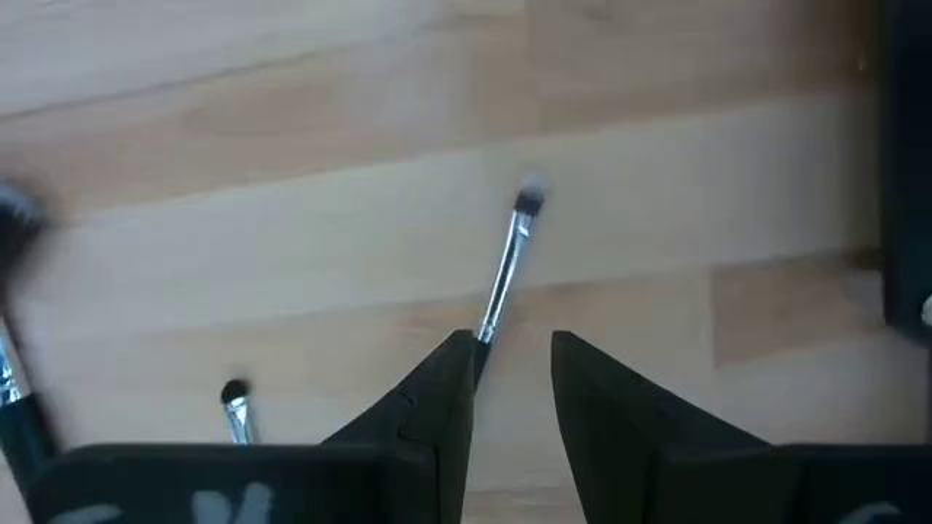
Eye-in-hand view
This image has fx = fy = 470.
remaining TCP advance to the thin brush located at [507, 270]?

Approximately 4.2 cm

